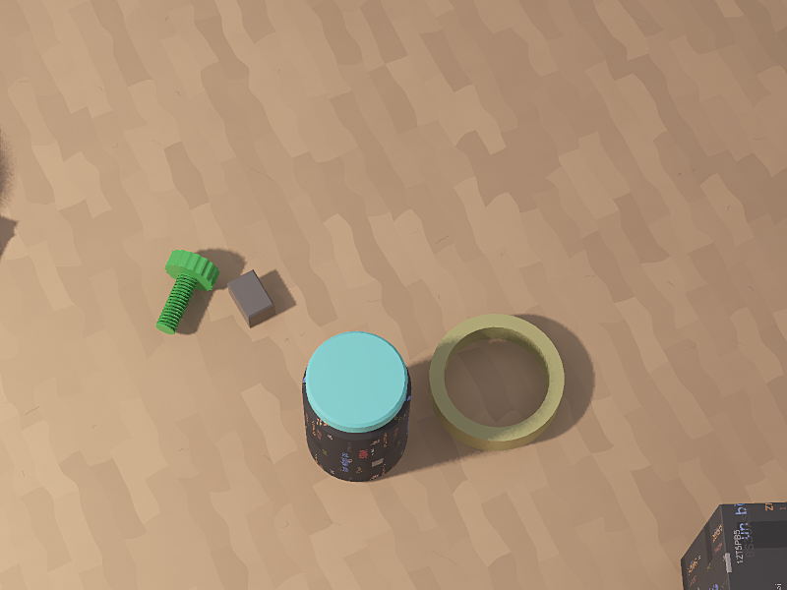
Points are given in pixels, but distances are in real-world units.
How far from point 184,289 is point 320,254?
10.8cm

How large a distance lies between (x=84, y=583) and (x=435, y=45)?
496mm

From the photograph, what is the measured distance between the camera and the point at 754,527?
111.8 cm

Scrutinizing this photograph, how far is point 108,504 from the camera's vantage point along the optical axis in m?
1.271

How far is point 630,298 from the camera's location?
1336mm

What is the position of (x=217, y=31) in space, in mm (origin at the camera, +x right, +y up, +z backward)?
(-138, 207, -1415)

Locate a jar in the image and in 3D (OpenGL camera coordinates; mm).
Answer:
(356,406), at (-24, -73, -1169)

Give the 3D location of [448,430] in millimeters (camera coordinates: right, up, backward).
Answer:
(39, -97, -1292)

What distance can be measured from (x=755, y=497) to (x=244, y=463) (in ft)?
1.199

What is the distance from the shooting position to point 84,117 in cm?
138.5

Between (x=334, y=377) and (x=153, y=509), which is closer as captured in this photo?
(x=334, y=377)

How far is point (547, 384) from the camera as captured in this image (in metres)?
1.301

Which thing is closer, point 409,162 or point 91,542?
point 91,542

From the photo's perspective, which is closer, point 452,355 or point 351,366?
point 351,366

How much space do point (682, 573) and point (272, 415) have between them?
0.312 meters

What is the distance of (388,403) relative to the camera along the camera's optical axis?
117.0 centimetres

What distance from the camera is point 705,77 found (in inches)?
55.39

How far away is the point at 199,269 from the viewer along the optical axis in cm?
130.0
